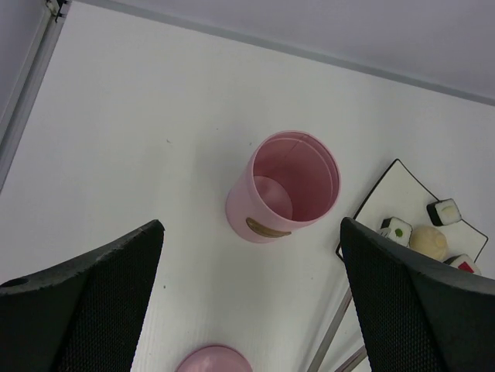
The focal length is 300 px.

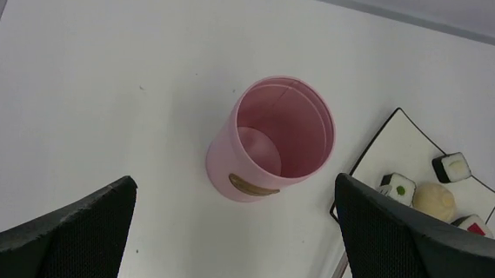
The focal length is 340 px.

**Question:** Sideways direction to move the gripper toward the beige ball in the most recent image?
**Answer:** right

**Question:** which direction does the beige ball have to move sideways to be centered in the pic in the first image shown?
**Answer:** left

